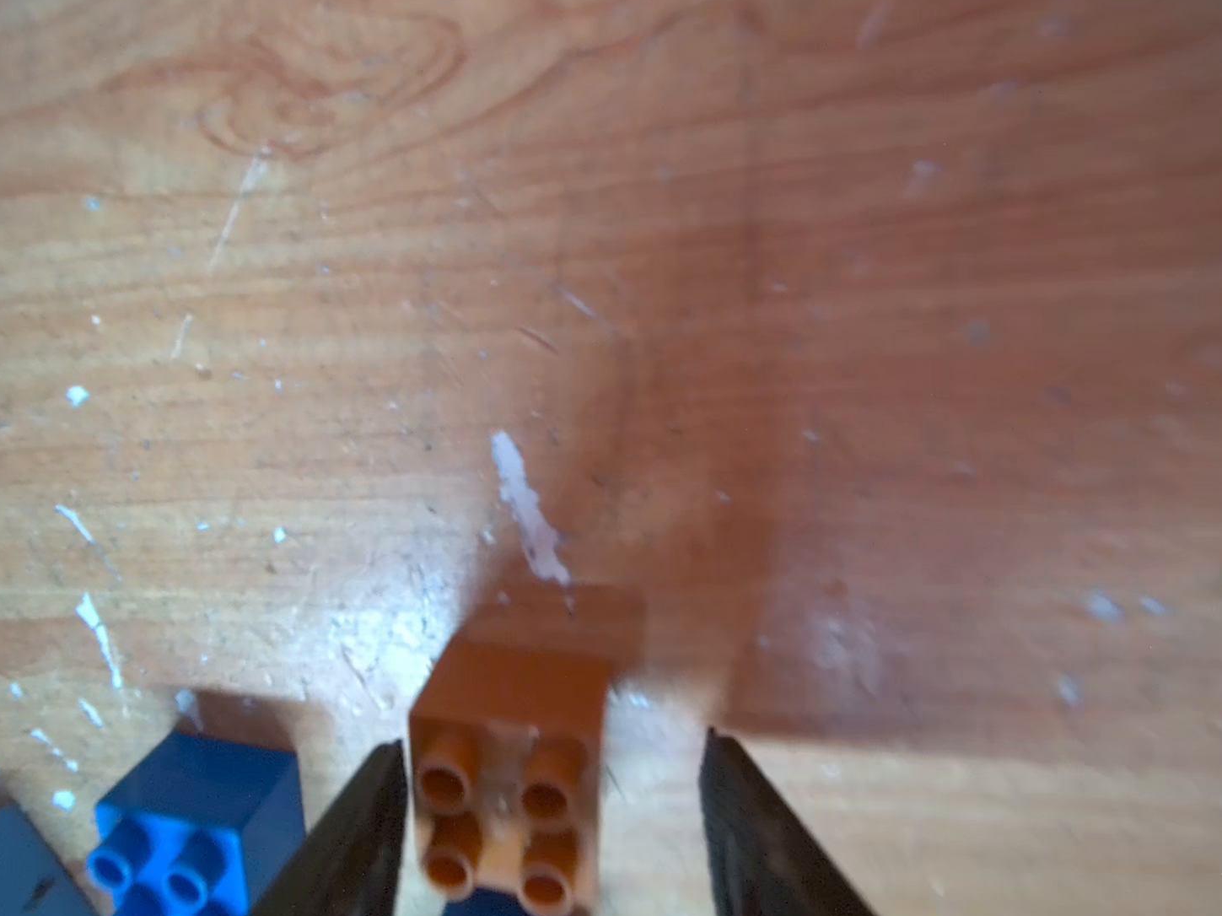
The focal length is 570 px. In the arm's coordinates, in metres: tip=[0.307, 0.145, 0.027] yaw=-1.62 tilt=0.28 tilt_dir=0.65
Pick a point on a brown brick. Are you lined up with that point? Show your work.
Brown brick: at (506, 797)
Spot straight below the gripper: (558, 771)
Gap right in the picture ~ -0.007 m
Gap up in the picture ~ 0.000 m
Picture right, in the arm's axes = (cos(yaw), sin(yaw)) = (cos(-1.62), sin(-1.62)) = (-0.049, -0.999)
Picture up, in the arm's axes = (-sin(yaw), cos(yaw)) = (0.999, -0.049)
Move = gap right * picture right + gap up * picture up = -0.007 * (-0.049, -0.999) + 0.000 * (0.999, -0.049) = (0.000, 0.007) m
New position = tip + move = (0.307, 0.145) + (0.000, 0.007) = (0.307, 0.152) m
Distance to move = sqrt(0.000**2 + 0.007**2) = 0.007 m
Lined up (within 0.02 m)? 0.007 < 0.02, so yes
